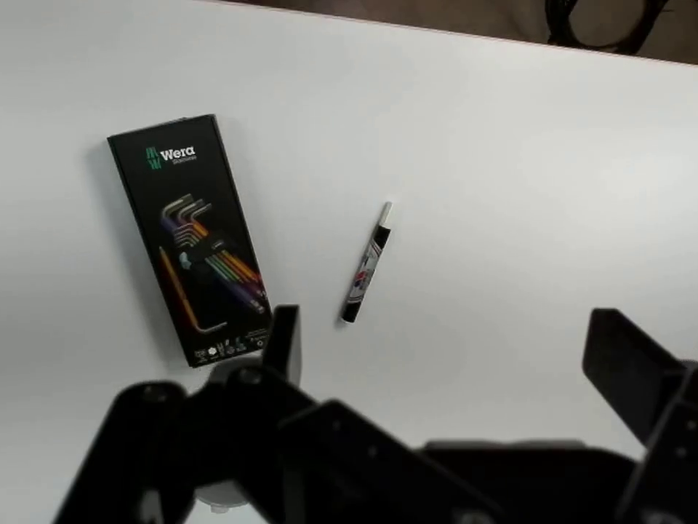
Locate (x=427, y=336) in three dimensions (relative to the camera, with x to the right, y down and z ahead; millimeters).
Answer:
(95, 90, 642)

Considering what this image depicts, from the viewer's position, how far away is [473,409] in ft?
2.26

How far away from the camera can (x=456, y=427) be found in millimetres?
691

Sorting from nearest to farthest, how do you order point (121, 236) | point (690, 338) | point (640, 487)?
point (640, 487)
point (121, 236)
point (690, 338)

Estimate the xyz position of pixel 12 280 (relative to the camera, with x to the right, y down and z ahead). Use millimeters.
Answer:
(-331, 18, 524)

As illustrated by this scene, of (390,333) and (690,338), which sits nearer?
(390,333)

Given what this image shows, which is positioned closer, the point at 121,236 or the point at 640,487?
the point at 640,487

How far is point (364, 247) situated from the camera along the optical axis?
591 millimetres

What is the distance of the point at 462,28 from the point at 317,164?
38.49 inches

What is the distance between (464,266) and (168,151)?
34.6 cm

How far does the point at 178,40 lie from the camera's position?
1.618 feet

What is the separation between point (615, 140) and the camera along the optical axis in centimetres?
61.8

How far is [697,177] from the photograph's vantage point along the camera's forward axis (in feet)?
2.15

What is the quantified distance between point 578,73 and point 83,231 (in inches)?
21.46

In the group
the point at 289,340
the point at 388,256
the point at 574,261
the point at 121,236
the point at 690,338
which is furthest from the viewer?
the point at 690,338

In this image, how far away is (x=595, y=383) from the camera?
0.16 m

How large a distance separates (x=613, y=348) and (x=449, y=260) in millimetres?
475

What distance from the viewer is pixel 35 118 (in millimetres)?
486

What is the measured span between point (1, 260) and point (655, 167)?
0.72m

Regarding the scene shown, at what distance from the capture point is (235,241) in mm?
525

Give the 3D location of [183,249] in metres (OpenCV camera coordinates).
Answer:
(-0.160, -0.012, 0.516)

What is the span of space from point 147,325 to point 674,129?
0.64 metres
